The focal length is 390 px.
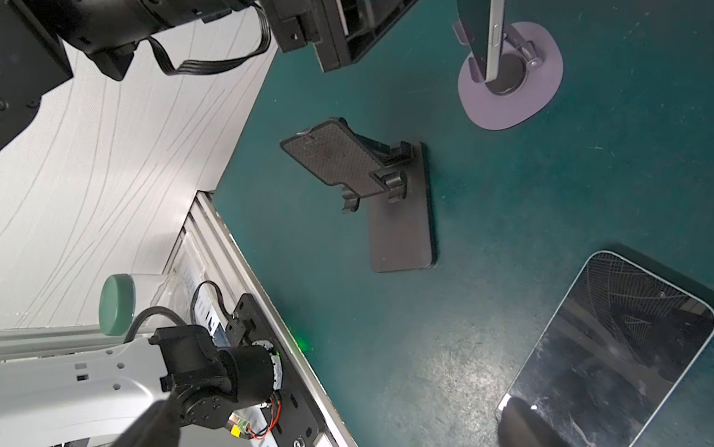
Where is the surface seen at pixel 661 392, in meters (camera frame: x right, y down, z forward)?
(0.180, 0.093, 0.247)

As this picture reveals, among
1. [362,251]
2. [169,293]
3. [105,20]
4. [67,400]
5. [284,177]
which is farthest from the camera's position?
[169,293]

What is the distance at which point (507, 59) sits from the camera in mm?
326

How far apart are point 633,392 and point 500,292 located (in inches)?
3.85

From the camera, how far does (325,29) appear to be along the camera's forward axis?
0.15m

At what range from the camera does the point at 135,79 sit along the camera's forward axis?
504 millimetres

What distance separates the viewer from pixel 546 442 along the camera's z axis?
80 millimetres

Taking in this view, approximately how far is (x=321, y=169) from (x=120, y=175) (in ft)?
1.32

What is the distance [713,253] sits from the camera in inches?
9.58

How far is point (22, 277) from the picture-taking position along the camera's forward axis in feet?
1.85

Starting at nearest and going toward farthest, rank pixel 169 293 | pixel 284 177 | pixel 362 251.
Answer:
pixel 362 251 → pixel 284 177 → pixel 169 293

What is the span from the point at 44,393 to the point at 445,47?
1.439ft

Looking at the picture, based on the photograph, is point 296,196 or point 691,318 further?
point 296,196

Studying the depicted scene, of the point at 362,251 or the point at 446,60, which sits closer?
the point at 446,60

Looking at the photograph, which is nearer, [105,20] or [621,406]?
[105,20]

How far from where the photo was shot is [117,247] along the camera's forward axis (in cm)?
63.2

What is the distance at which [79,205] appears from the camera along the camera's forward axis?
556 mm

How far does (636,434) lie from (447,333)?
5.28 inches

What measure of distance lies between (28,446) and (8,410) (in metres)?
0.03

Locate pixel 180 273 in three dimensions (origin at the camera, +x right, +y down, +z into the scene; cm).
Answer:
(-30.5, 7.9, 66.4)

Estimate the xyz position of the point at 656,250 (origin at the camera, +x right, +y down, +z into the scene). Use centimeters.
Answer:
(19.1, 1.5, 26.1)

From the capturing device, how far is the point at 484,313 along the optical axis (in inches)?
12.90

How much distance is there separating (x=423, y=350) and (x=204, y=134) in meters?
0.46
